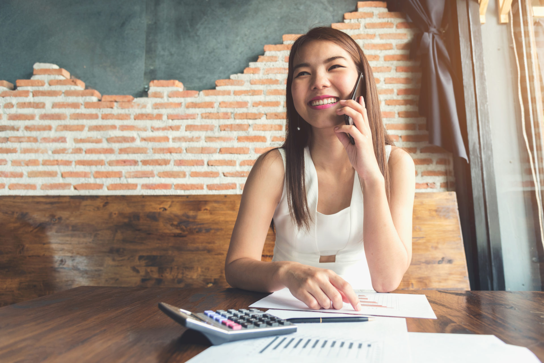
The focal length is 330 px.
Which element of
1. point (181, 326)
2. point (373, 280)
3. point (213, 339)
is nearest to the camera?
point (213, 339)

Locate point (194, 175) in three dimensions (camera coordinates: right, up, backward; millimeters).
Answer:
(-536, 44, -2305)

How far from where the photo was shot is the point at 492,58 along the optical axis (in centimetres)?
194

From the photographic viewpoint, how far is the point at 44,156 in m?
2.34

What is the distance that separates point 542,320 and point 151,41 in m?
2.74

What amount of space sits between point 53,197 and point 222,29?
164 centimetres

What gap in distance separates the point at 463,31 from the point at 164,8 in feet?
6.90

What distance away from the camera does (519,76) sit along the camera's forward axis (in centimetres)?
168

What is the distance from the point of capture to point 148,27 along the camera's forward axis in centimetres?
255

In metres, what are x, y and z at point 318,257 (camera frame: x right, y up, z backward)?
(0.16, -0.25, -1.11)

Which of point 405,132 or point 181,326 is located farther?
point 405,132

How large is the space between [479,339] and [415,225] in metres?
1.28

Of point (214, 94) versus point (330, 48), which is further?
point (214, 94)

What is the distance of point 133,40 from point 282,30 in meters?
1.14

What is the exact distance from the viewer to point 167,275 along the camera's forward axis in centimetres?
171

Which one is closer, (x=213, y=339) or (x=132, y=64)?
(x=213, y=339)

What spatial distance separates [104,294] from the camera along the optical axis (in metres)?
0.80

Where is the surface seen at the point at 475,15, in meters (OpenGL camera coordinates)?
(1.21, 0.99, -1.98)

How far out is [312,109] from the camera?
1.12m

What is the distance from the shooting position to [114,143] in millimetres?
2348

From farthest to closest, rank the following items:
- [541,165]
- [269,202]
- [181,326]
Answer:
[541,165] > [269,202] > [181,326]

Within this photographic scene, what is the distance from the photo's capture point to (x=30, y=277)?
5.67 feet

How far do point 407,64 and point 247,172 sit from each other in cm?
132
